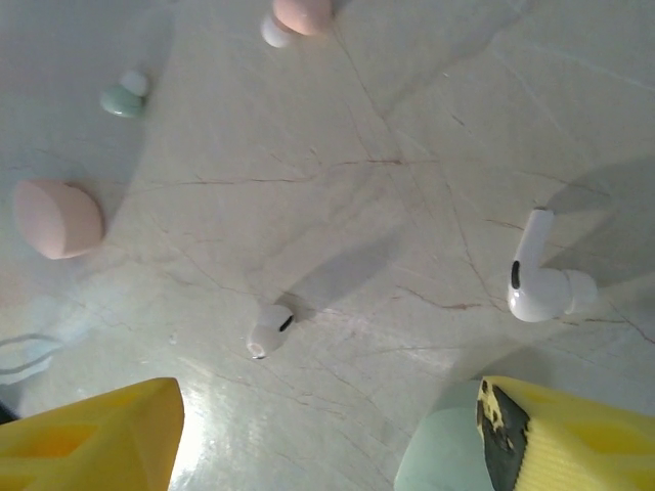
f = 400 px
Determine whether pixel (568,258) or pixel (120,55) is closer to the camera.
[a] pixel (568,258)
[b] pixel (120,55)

[a]

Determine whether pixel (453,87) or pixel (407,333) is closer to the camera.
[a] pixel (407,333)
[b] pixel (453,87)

[b]

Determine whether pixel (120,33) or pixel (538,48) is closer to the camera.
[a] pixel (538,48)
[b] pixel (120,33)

[a]

